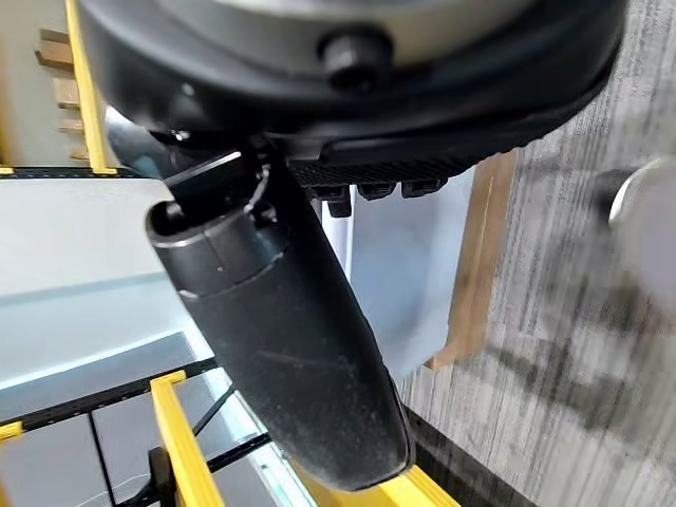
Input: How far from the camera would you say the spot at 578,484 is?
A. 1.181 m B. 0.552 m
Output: B
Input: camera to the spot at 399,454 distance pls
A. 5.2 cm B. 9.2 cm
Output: B
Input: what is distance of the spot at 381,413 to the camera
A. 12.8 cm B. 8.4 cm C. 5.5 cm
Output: B
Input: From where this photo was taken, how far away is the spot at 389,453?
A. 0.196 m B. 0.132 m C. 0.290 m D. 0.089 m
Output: D
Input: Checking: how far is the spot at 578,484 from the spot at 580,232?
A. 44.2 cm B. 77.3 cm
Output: A
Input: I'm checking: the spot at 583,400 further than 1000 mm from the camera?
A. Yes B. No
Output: B
